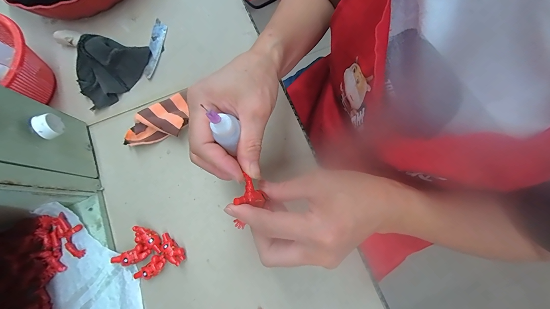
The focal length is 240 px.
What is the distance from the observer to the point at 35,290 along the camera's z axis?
10.24 inches

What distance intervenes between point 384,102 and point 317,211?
130 mm

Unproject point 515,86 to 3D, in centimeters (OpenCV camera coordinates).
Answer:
(14.6, -4.1, 14.6)

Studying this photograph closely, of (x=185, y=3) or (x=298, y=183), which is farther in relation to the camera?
(x=185, y=3)

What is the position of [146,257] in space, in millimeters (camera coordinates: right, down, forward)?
(-151, 121, 282)

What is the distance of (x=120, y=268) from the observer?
281 mm

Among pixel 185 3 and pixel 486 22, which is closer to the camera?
pixel 486 22

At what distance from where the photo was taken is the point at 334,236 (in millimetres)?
162

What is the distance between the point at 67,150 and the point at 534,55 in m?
0.42

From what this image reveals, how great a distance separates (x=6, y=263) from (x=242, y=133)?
0.30 metres

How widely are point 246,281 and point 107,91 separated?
31.1 centimetres

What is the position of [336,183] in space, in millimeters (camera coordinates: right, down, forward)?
(48, 23, 188)

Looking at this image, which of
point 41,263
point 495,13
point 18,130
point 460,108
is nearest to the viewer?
point 495,13

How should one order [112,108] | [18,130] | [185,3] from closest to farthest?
1. [18,130]
2. [112,108]
3. [185,3]

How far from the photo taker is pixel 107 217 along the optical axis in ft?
0.98

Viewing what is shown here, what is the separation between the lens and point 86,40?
0.32m

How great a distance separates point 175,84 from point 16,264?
0.27m

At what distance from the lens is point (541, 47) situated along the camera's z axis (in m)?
0.13

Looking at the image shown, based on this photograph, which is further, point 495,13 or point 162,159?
point 162,159

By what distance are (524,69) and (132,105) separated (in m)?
0.40

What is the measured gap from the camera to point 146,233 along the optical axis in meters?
0.28

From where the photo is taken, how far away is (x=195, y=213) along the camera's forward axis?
29.9 cm

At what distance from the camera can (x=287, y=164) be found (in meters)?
0.31
